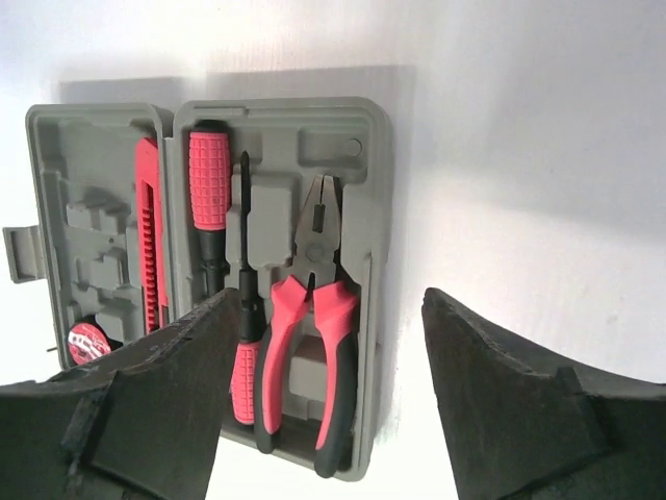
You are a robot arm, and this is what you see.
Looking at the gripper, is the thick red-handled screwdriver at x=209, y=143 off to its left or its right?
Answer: left
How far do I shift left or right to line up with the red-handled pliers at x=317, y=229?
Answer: left 0.3 inches
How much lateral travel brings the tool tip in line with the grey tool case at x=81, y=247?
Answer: left 7.1 inches
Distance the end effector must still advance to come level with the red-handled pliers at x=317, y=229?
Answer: 2.1 inches
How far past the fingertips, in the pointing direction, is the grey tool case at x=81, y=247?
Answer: 4.1 inches
